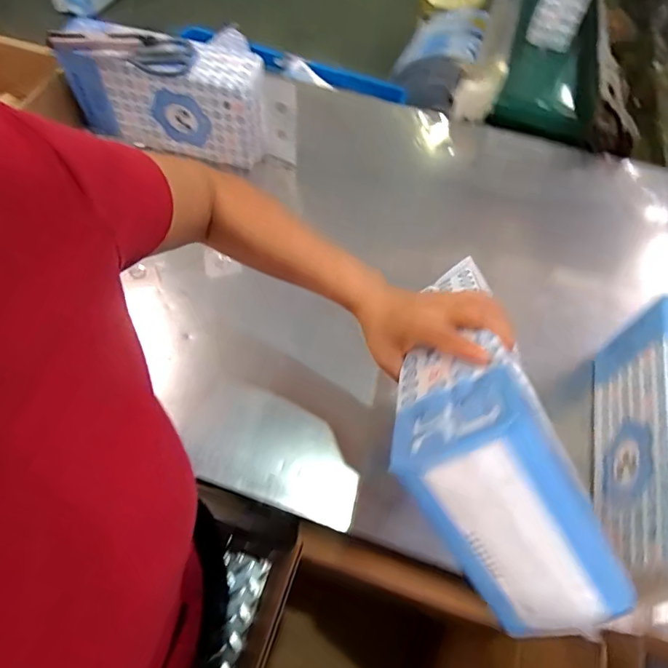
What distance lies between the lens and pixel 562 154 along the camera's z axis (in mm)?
953

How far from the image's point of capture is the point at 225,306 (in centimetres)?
73.1

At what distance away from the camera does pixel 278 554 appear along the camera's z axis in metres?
0.85

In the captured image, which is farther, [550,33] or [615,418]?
[550,33]

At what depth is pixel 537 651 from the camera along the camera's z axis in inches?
21.22

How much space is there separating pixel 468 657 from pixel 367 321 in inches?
16.80

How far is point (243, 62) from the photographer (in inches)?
29.76

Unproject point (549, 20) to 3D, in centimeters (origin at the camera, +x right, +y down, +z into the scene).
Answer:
(48.8, -71.1, 111.2)

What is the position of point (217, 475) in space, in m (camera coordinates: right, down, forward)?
(-0.146, 0.177, 0.611)

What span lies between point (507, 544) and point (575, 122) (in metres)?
0.93

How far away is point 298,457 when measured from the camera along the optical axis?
0.63m

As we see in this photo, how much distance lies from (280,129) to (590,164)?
621 mm

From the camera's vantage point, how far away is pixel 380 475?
0.73 m

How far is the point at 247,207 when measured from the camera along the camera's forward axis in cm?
45.4

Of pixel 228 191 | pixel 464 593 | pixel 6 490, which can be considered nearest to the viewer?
pixel 6 490

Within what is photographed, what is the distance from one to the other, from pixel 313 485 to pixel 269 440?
0.08 m

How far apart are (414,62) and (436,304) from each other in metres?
1.71

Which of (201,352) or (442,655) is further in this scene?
(201,352)

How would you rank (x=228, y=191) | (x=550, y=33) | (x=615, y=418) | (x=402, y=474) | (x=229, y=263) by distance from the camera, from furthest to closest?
1. (x=550, y=33)
2. (x=229, y=263)
3. (x=615, y=418)
4. (x=228, y=191)
5. (x=402, y=474)

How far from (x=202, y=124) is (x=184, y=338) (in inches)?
14.65

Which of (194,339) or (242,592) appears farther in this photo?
(242,592)

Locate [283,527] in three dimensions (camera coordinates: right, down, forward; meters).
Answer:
(-0.090, 0.347, 0.876)

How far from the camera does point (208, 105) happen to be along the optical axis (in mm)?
778
